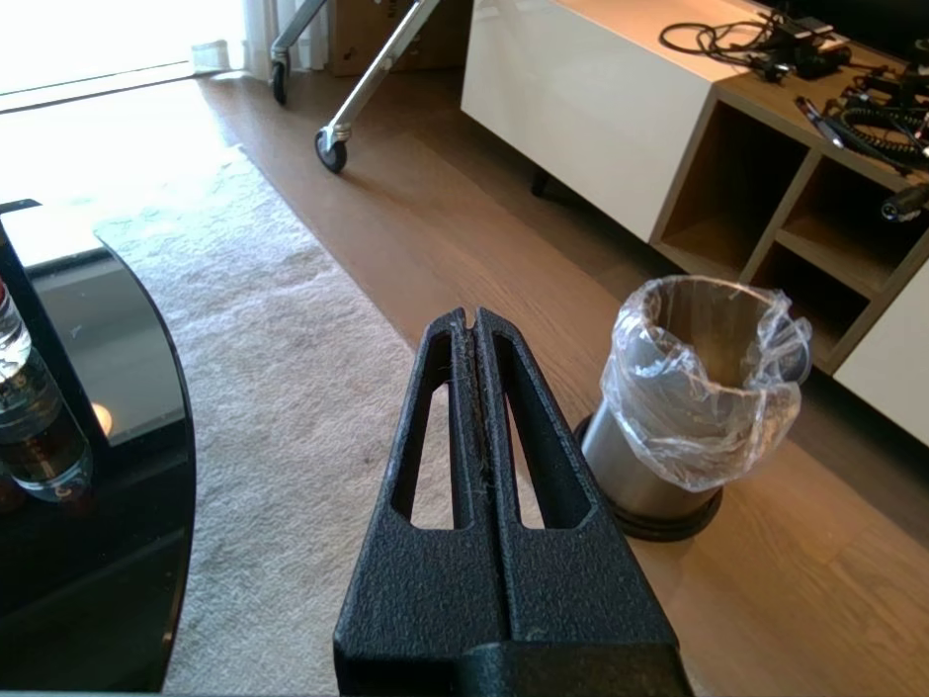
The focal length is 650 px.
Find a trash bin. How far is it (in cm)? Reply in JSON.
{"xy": [732, 393], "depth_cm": 68.0}
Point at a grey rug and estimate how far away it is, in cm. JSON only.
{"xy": [297, 359], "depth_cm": 109.9}
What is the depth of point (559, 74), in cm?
123.8
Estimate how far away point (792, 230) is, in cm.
96.3
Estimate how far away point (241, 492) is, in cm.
91.8
